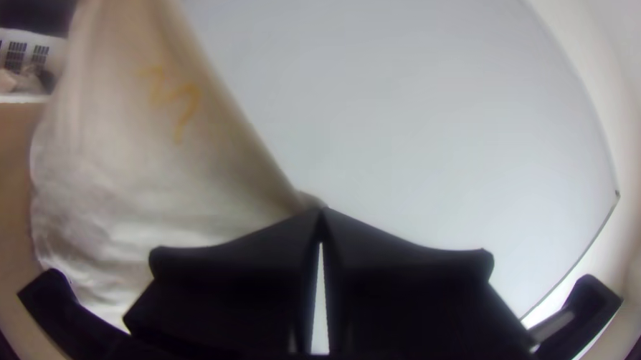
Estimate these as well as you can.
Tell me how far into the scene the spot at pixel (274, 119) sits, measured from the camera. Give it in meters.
0.610 meters.
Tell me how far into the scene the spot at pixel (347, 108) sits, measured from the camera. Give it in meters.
0.573 meters.
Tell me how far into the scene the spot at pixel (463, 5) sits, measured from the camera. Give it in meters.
0.458 meters.
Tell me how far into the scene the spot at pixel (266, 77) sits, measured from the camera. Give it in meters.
0.595 meters.
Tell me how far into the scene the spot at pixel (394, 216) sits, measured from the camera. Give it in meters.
0.599 meters.
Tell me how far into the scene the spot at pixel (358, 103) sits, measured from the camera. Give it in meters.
0.567 meters.
